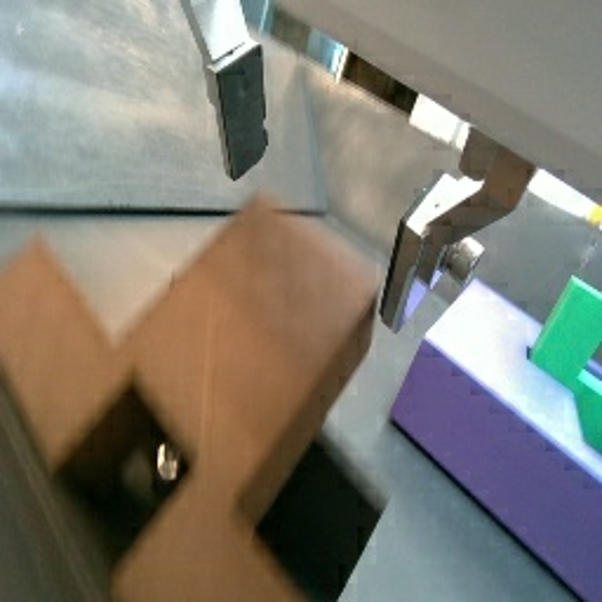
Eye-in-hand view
How far from the camera would you say the spot at <27, 201> is? [inches] Answer in a sentence.
Answer:
The spot at <27, 201> appears at a camera distance of 9.8 inches.
How far back from the lens is the spot at <139, 288>? [inches] Answer in a sentence.
Answer:
The camera's distance to the spot at <139, 288> comes out to 9.7 inches.
Can you tell how far the spot at <271, 121> is from the camera? [inches] Answer in a sentence.
Answer:
From the viewpoint of this photo, the spot at <271, 121> is 20.1 inches away.
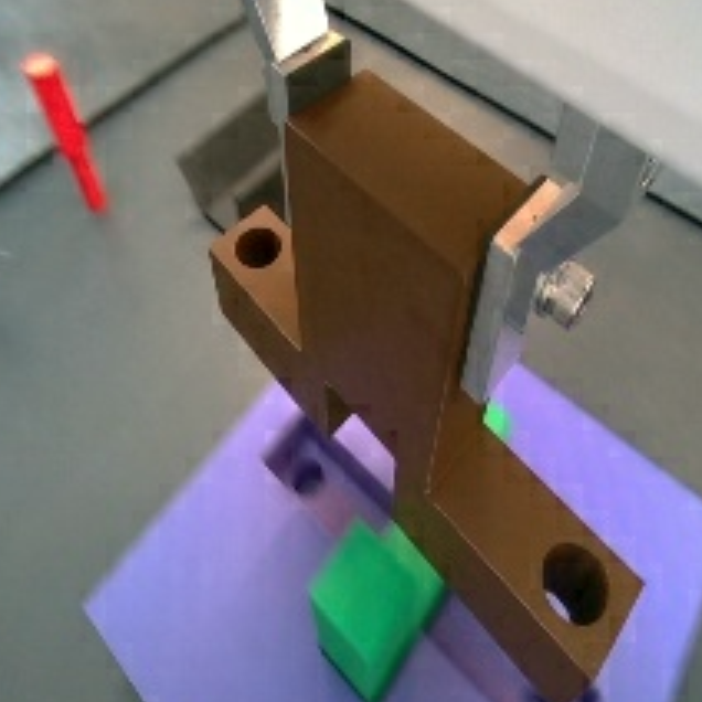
How far from the camera would you say the spot at <389, 475> is? [inches] Answer in a sentence.
Answer:
The spot at <389, 475> appears at a camera distance of 10.9 inches.
How far back from the lens is the spot at <97, 163>? [inches] Answer in a sentence.
Answer:
The camera's distance to the spot at <97, 163> comes out to 19.9 inches.
Can you tell how far the spot at <283, 399> is from the camera? [inches] Answer in a sentence.
Answer:
From the viewpoint of this photo, the spot at <283, 399> is 11.9 inches away.
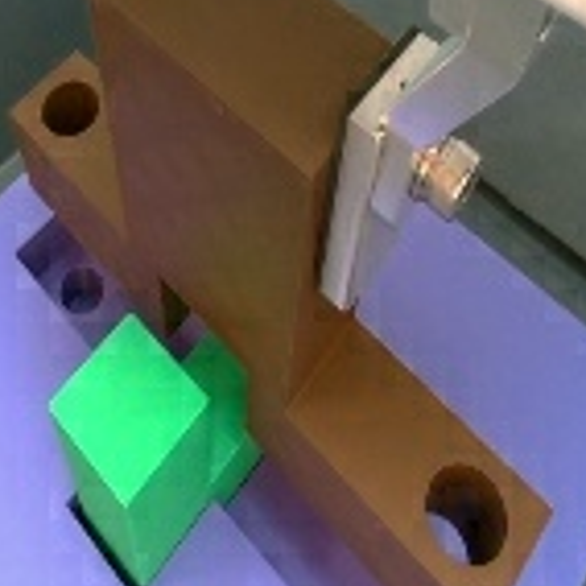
How far from the camera would you say the spot at <369, 179> is? [inches] Answer in a sentence.
Answer:
The spot at <369, 179> appears at a camera distance of 4.4 inches.
How far back from the lens is the spot at <352, 319>? [inches] Answer in a sentence.
Answer:
The camera's distance to the spot at <352, 319> comes out to 7.2 inches.
Can you tell how far the spot at <497, 270> is from the camera? [inches] Answer in a sentence.
Answer:
From the viewpoint of this photo, the spot at <497, 270> is 10.4 inches away.
